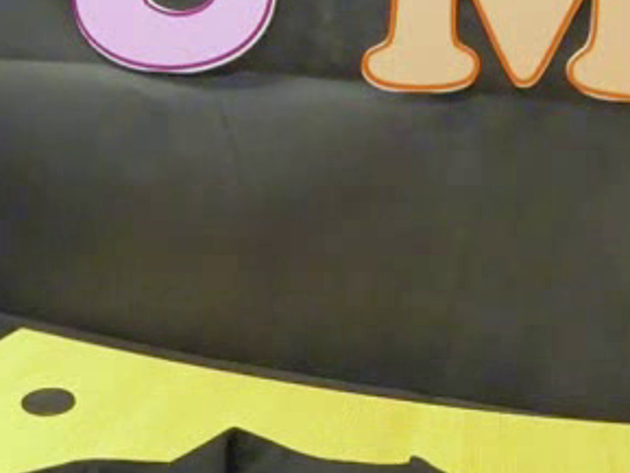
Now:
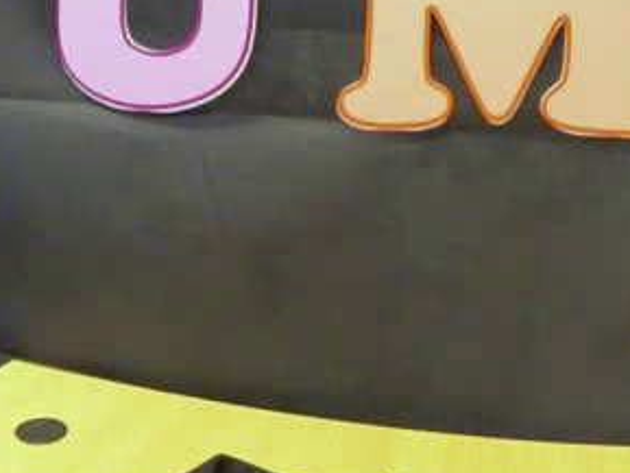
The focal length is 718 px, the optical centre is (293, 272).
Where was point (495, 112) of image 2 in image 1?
[522, 74]
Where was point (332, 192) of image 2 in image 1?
[354, 155]
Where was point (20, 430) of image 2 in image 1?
[27, 401]
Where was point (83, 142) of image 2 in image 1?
[99, 103]
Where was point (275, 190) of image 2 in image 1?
[294, 154]
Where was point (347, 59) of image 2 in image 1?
[373, 21]
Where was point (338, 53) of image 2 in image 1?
[363, 14]
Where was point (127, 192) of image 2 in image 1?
[141, 156]
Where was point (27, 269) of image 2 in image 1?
[37, 234]
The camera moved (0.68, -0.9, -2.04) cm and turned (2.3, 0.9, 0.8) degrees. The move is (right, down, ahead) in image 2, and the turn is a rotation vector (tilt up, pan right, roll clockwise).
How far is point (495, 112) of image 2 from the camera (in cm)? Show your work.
Same point in image 1: (522, 74)
Lens distortion: too large to triangulate
Depth by eye ~ 68.3 cm
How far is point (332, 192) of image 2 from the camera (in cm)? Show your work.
Same point in image 1: (354, 155)
Lens distortion: too large to triangulate
Depth by eye ~ 74.7 cm
